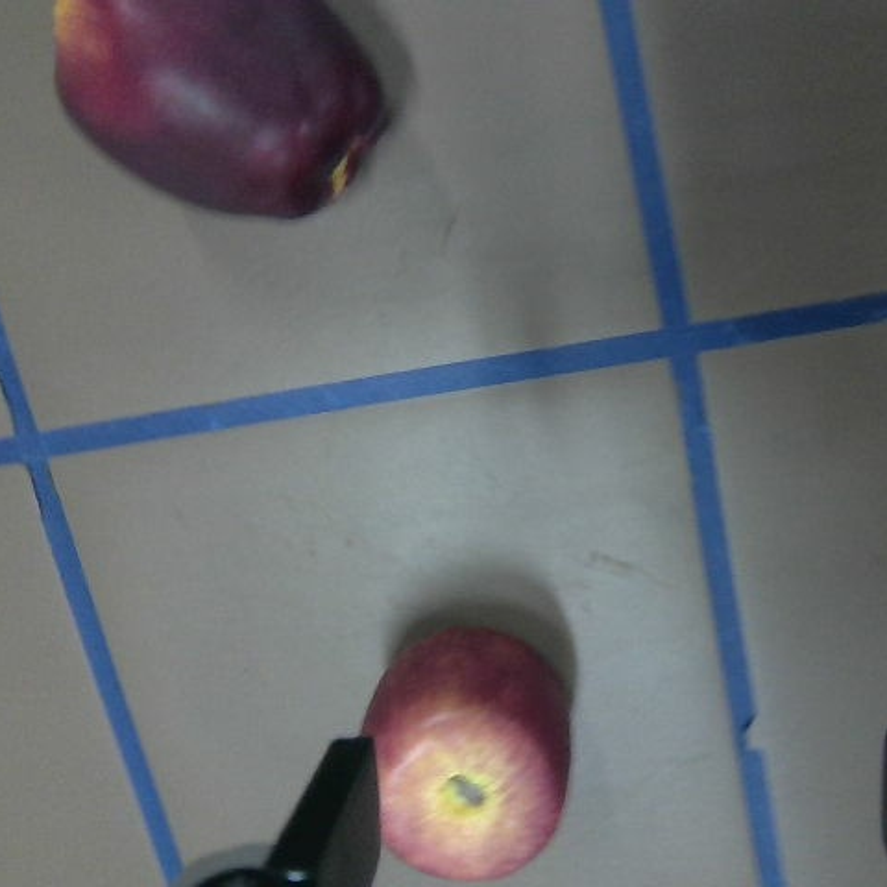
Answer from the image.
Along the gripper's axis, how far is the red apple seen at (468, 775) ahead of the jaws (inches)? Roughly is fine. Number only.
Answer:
4
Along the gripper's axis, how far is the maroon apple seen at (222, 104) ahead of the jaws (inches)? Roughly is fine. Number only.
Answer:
3
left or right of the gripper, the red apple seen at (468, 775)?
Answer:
left
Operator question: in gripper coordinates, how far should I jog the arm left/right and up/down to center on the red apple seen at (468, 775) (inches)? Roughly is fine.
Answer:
2 to the left, 2 down
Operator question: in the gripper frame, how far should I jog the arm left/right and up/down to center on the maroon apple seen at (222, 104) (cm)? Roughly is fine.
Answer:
10 to the left, 14 up
